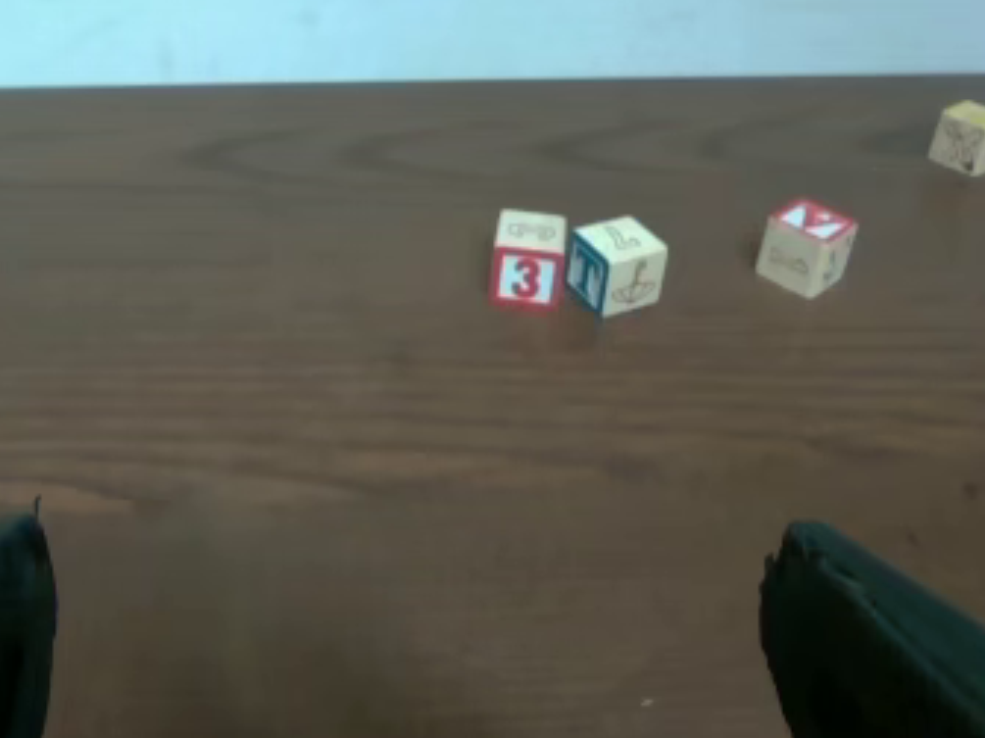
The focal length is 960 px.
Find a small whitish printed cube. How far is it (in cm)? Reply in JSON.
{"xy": [527, 254], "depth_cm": 40.0}
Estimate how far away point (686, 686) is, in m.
0.265
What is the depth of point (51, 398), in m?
0.357
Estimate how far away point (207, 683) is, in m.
0.261
